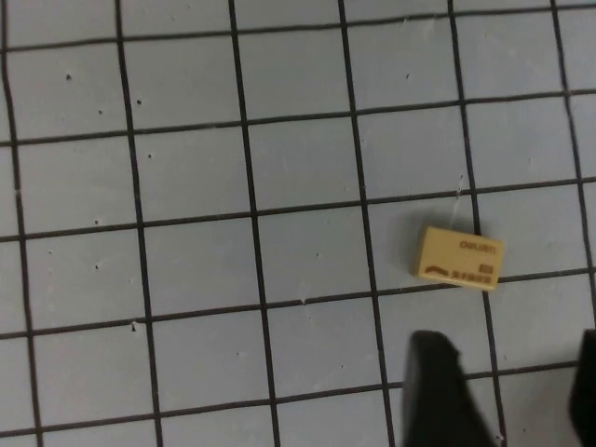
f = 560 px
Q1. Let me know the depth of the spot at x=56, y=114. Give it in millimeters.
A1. The camera is 236 mm from the spot at x=56, y=114.

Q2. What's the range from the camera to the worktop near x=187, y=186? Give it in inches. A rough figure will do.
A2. Looks like 9 in.

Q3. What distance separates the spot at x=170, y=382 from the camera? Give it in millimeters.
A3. 233 mm.

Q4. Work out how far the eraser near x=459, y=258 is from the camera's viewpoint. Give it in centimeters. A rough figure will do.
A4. 23 cm, roughly.

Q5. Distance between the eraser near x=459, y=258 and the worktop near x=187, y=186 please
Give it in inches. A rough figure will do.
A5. My estimate is 5 in.

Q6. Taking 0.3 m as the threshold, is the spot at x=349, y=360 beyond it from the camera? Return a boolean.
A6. false

